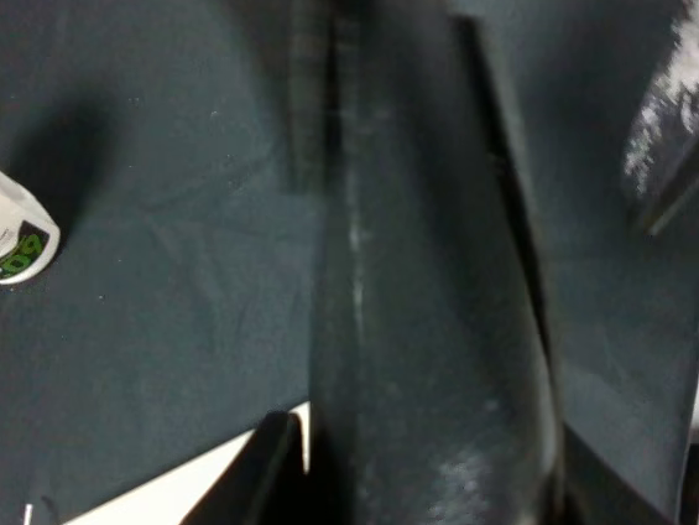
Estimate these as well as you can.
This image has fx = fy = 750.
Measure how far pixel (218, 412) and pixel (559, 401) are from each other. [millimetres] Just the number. 174
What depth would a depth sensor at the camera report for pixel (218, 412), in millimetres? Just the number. 397
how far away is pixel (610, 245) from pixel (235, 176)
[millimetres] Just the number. 208
